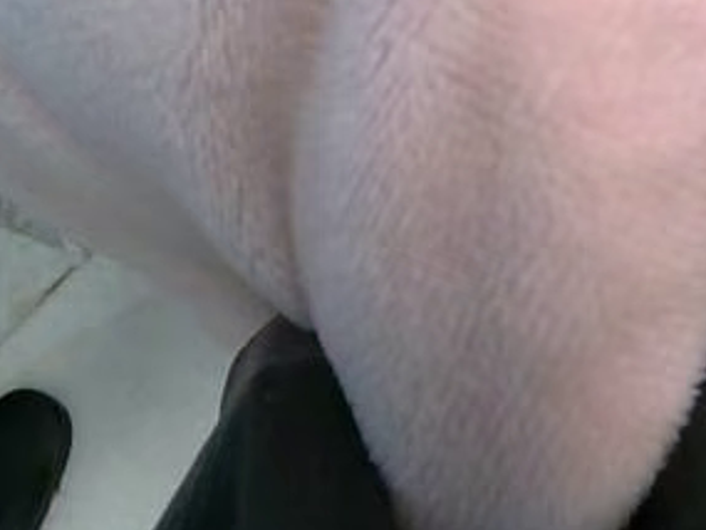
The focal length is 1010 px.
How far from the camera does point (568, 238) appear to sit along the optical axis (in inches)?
2.24

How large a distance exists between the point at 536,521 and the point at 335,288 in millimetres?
19

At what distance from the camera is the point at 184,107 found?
0.220 feet

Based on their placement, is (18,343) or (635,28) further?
(18,343)

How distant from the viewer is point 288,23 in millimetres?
62

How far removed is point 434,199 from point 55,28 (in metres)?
0.03

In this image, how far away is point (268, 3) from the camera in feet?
0.20

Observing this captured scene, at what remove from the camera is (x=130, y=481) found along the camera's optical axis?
2.059 ft

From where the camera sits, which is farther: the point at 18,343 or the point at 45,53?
the point at 18,343

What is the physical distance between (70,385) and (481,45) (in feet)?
2.06

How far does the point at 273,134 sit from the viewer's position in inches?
2.55

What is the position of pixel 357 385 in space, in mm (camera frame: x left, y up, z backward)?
(0, -8, -63)

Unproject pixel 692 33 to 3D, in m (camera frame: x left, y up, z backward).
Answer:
(-0.019, 0.013, -0.058)

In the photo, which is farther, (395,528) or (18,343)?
(18,343)

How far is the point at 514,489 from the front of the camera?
0.198ft

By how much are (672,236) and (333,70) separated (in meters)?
0.02

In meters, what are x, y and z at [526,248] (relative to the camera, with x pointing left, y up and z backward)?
(-0.010, 0.001, -0.057)

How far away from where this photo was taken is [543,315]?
58 mm

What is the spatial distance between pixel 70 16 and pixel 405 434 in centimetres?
3.6

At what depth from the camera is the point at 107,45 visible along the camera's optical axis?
68mm
